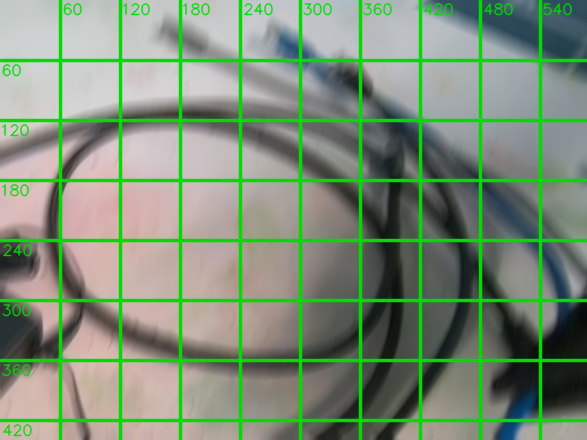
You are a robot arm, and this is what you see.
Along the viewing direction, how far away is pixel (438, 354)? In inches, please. Around 11.4 inches.
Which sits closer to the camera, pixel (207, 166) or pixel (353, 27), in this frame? Pixel (207, 166).
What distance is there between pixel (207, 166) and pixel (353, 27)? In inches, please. Around 9.9 inches.
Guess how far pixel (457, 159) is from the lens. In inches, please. Around 17.0 inches.
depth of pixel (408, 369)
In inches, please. Around 11.9 inches.
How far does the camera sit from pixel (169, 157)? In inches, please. Around 14.0 inches.
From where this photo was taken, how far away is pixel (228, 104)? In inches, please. Around 15.5 inches.
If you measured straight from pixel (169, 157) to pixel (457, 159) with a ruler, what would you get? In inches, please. Around 8.1 inches.
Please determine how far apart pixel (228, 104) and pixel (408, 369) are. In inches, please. Around 8.3 inches.
